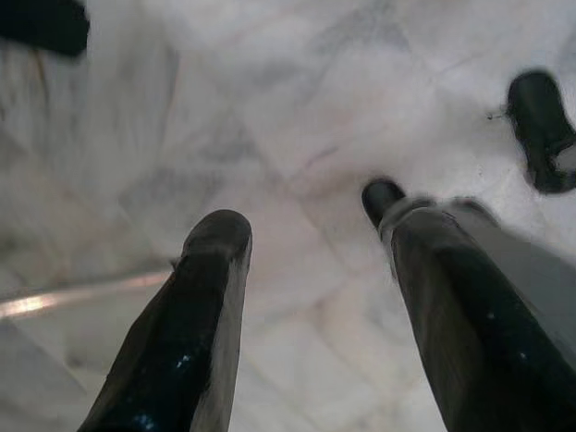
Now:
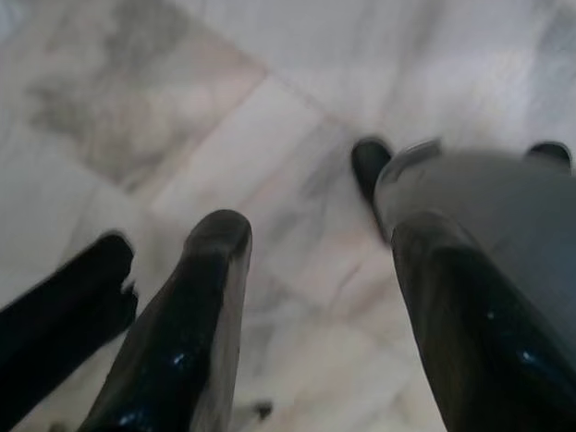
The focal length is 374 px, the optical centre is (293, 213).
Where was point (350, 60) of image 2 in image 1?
out of view
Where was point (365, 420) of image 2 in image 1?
[278, 316]
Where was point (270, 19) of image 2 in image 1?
out of view
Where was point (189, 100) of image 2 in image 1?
out of view
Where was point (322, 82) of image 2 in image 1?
out of view
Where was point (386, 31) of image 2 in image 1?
out of view
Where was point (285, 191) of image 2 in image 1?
[293, 38]
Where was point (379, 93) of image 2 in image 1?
out of view
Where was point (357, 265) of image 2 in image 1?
[334, 145]
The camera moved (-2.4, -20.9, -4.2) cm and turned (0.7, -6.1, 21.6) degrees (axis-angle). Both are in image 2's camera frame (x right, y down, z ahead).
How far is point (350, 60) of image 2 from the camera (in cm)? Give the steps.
Match in image 1: out of view, so can't triangulate
Depth by eye ~ 54.3 cm
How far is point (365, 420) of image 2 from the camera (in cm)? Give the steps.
Match in image 1: (278, 316)
Lens distortion: small
Without the rotation = (278, 316) rotated by (-0.7, 6.1, -21.6) degrees = (357, 312)
Disparity in y = 312 - 420 = -108 px
Pixels from centre = 312 - 213 = 99 px
Depth = (focal length * move down - pixels from centre * move ahead) / disparity = (374 * (-20.9) - 99 * (-4.2)) / (-108) = (-7816.6 - (-415.8)) / (-108) = -7400.8 / (-108) = 68.5 cm
